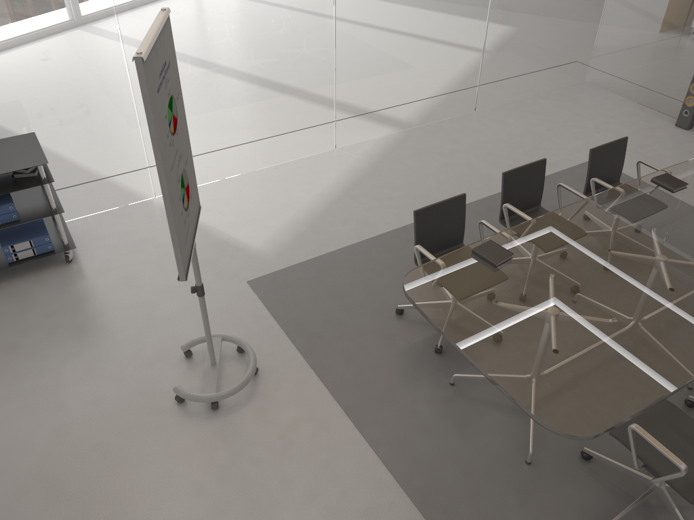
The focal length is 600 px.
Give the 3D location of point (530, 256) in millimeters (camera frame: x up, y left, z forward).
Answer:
(22, -1077, 3530)

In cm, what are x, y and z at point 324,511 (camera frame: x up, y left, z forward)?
(-127, 11, 302)

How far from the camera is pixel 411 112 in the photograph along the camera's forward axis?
6459 millimetres

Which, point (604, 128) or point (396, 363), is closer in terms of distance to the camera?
point (396, 363)

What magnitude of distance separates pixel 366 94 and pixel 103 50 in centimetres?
252

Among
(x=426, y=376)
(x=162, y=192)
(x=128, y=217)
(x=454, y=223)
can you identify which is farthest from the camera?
(x=128, y=217)

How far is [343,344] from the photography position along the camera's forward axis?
155 inches

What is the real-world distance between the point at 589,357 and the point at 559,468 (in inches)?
28.9

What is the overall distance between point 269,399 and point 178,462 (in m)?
0.62

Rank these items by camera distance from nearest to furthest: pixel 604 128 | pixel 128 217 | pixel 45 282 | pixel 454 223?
pixel 454 223 < pixel 45 282 < pixel 128 217 < pixel 604 128

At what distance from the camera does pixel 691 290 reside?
3.29 m

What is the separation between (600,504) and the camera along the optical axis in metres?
3.06

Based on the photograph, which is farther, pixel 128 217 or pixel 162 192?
pixel 128 217

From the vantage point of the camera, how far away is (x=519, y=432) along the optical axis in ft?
11.2

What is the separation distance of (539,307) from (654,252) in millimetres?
943

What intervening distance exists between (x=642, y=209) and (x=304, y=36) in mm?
3157

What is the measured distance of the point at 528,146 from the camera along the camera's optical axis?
6.26 metres

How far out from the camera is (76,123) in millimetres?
4691

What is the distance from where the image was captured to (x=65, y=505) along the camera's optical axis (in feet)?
9.95

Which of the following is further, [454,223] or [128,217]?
[128,217]

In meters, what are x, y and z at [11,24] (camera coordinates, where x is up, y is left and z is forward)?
(1.62, 2.30, 4.12)

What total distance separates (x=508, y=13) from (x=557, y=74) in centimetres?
132

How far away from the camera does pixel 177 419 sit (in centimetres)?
346
